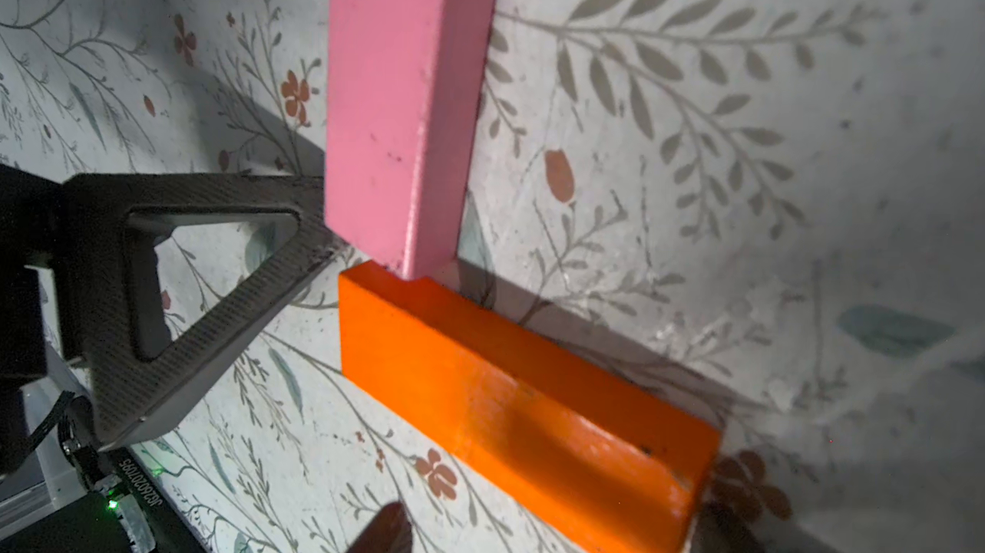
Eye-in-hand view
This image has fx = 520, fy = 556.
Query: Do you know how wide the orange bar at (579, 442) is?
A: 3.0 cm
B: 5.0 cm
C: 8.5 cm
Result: A
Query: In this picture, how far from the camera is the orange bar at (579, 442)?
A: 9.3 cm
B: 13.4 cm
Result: A
